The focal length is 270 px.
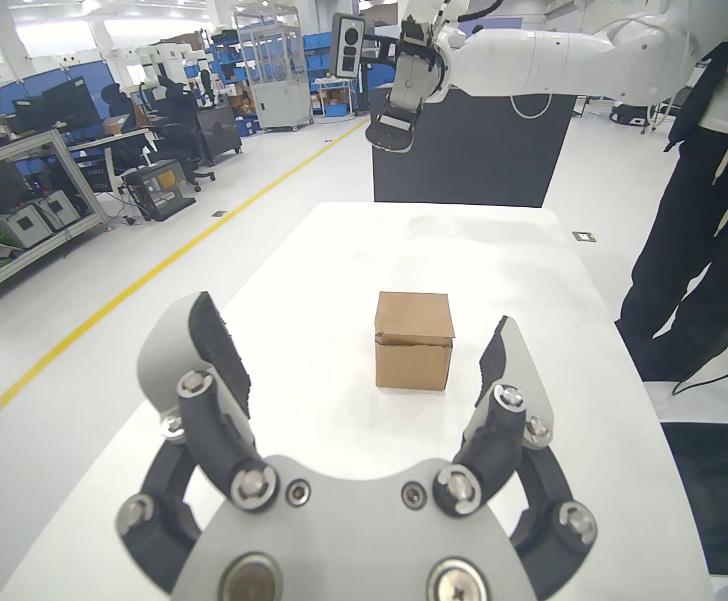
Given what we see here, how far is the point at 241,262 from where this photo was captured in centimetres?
186.9

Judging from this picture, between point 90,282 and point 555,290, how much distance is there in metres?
2.656

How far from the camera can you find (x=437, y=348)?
27.2 cm

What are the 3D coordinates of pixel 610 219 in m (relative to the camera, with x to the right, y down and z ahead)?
(1.906, -0.636, 1.914)

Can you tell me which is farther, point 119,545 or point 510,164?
point 510,164

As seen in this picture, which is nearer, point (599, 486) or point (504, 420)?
point (504, 420)

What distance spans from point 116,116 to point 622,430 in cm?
372.1

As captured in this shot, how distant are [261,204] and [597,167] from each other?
11.676 feet

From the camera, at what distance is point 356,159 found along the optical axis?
11.671 feet

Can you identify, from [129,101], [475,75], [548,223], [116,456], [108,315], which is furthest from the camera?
[129,101]

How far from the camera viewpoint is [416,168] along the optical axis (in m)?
1.163

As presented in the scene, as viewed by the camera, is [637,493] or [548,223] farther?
[548,223]

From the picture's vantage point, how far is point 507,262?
1.604 ft

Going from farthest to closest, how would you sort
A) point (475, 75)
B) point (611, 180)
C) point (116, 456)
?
1. point (611, 180)
2. point (475, 75)
3. point (116, 456)

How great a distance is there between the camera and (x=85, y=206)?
2401mm

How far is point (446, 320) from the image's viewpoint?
277mm

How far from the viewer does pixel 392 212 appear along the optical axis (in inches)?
26.95

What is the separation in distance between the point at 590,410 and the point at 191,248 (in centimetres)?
241.7

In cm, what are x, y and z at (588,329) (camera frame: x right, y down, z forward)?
(32.2, 3.4, 36.0)

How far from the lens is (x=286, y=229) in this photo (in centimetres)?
219.6

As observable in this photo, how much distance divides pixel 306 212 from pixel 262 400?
2.310 metres

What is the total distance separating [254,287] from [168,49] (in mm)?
4945

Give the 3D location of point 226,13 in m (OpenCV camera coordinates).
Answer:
(-2.847, -6.386, 5.428)
